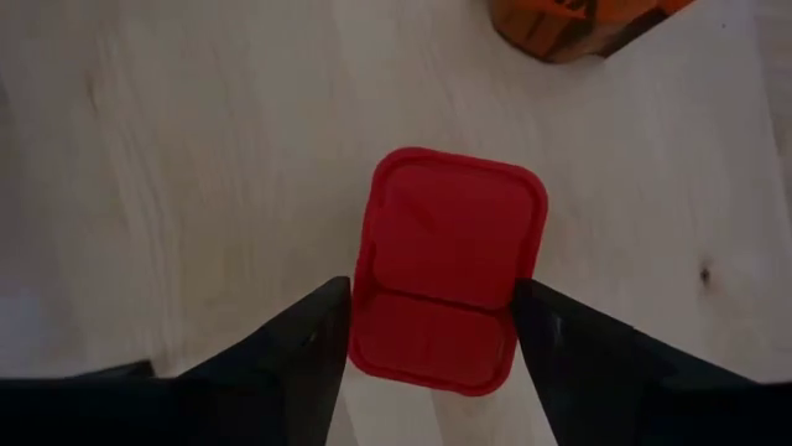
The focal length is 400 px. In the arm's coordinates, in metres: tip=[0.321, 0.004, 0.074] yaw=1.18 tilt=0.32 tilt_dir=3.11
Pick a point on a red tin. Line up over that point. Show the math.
Red tin: pixel (448, 268)
Going straight down, the gripper lands at: (435, 297)
Gap right in the image ≈ 0.003 m
Gap up in the image ≈ 0.009 m
Image right, in the arm's axes = (cos(yaw), sin(yaw)) = (cos(1.18), sin(1.18)) = (0.381, 0.925)
Image up, in the arm's axes = (-sin(yaw), cos(yaw)) = (-0.925, 0.381)
Move = gap right × image right + gap up × image up = 0.003 × (0.381, 0.925) + 0.009 × (-0.925, 0.381) = (-0.007, 0.006) m
Goal = tip + move = (0.321, 0.004) + (-0.007, 0.006) = (0.314, 0.010) m
Distance to move = √((-0.007)² + 0.006²) = 0.009 m
Already lined up (within 0.02 m)? 0.009 < 0.02, so yes
